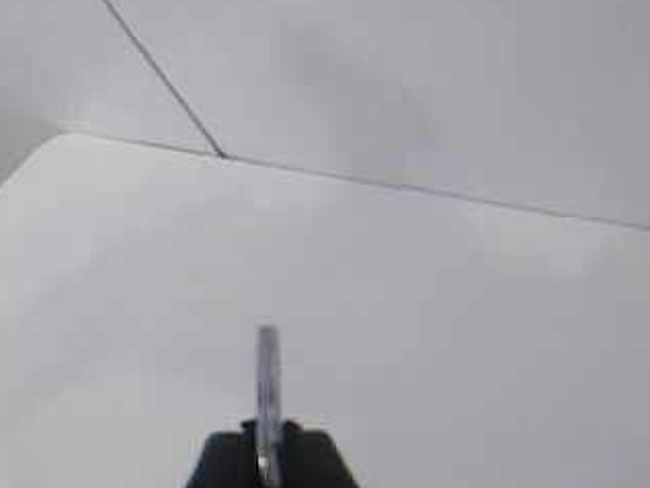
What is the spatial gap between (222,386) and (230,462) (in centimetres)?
36.6

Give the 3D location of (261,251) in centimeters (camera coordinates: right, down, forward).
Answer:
(-3.3, 0.4, 52.0)

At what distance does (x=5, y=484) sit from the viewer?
49.4 centimetres

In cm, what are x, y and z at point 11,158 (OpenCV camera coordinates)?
(-26.3, -7.1, 83.4)

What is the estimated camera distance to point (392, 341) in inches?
17.01

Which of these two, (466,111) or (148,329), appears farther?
(148,329)

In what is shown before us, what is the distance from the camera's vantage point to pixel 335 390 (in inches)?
16.87

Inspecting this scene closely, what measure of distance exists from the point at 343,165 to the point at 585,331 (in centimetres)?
17.1

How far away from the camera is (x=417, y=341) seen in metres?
0.426

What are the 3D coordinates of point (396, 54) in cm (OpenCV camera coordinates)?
(2.9, -7.6, 41.0)

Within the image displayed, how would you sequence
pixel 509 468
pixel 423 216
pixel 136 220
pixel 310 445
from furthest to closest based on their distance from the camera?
1. pixel 136 220
2. pixel 423 216
3. pixel 509 468
4. pixel 310 445

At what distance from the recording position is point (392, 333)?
17.12 inches

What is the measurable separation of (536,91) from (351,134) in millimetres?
124

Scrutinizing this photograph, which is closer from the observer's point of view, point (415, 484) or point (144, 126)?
point (415, 484)

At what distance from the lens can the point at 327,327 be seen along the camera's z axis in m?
0.458

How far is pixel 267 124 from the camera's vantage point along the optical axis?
526mm

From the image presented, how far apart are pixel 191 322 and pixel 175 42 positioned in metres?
0.143

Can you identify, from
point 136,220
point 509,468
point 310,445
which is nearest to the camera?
point 310,445

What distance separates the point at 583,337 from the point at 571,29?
0.116 m

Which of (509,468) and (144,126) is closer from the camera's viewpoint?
(509,468)

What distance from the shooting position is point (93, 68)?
598mm

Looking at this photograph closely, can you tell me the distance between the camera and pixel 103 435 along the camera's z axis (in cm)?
48.3
